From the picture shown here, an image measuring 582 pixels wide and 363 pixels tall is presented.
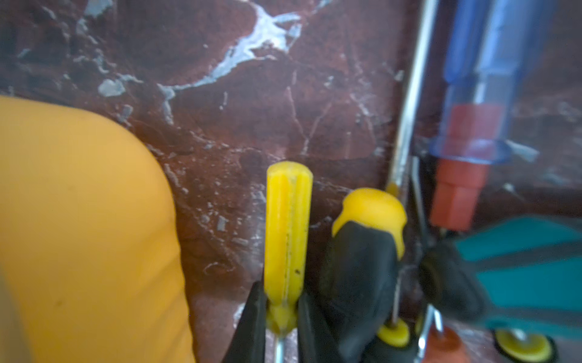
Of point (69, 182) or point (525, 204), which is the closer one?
point (69, 182)

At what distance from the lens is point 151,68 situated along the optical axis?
8.7 cm

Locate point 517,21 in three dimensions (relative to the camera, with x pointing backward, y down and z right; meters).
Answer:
(-0.056, -0.041, 0.064)

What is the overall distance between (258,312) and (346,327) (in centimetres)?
3.1

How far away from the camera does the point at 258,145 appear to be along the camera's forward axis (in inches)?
3.42

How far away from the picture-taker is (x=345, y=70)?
77 millimetres

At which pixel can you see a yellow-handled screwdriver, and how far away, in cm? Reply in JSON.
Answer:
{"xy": [288, 220], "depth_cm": 7.3}

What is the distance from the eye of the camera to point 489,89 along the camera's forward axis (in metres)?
0.060

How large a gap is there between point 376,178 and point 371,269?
34 mm

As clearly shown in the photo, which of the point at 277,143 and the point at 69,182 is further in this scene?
the point at 277,143

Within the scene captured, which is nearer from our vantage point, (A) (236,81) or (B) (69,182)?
(B) (69,182)

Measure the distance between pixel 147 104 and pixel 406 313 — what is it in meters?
0.145

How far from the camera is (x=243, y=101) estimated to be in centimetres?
8.4

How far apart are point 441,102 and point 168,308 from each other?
12.8 cm

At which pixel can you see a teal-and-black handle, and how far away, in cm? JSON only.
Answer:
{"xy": [519, 276], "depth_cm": 5.2}

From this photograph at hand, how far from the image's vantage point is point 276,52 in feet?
0.259

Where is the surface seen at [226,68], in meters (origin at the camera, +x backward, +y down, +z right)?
(-0.083, -0.042, -0.024)

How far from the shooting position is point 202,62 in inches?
3.29

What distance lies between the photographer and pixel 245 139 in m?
0.087
